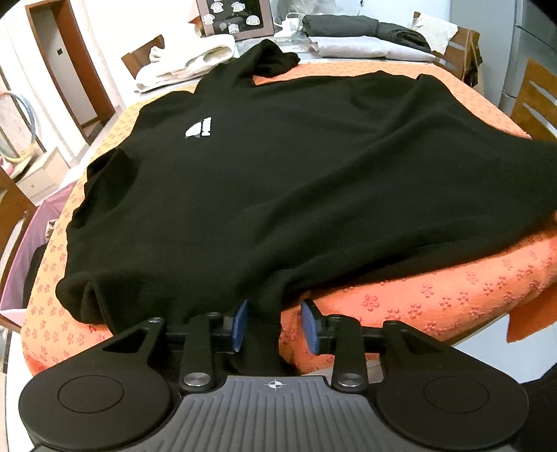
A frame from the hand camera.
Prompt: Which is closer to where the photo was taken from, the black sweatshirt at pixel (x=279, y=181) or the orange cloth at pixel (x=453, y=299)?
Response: orange cloth

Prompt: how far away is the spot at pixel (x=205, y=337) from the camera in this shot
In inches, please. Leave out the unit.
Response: 3.2

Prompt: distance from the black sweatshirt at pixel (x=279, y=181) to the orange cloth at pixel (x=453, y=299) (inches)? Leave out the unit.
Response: 7.2

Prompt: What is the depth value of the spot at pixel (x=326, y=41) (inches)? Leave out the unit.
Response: 19.6

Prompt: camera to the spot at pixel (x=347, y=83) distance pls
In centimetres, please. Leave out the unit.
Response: 35.5

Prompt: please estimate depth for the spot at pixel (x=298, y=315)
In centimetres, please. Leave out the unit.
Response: 16.4

